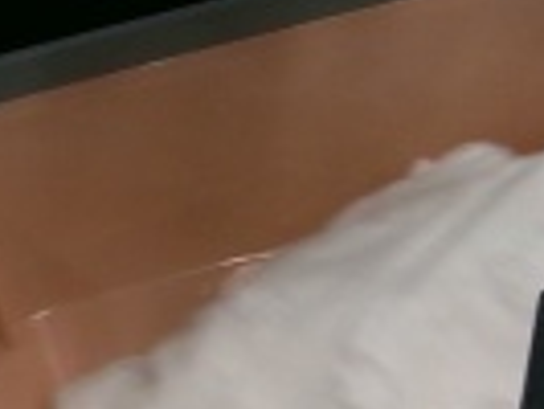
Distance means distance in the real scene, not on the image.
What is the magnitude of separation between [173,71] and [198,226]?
0.055 m

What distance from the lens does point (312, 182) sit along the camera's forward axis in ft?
0.890

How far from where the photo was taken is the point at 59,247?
25.3 cm

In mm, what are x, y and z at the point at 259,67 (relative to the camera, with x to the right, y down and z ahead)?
(-4, -35, 239)

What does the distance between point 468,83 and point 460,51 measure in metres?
0.011

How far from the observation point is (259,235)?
10.97 inches

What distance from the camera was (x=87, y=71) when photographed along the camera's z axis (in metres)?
0.223

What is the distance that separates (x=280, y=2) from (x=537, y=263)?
0.302ft

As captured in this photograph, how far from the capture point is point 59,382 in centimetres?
25.3

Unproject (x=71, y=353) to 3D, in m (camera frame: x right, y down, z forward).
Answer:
(-0.060, 0.045, 0.260)

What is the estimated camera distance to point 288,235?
282 mm

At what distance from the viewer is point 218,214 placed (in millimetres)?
267

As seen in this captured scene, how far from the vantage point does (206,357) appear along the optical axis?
0.774 ft

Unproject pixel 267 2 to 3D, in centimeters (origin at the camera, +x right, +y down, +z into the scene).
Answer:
(-0.2, -5.2, 23.8)

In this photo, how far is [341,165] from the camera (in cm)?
27.1

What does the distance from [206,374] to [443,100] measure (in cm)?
10.3

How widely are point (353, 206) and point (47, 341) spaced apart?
101 millimetres
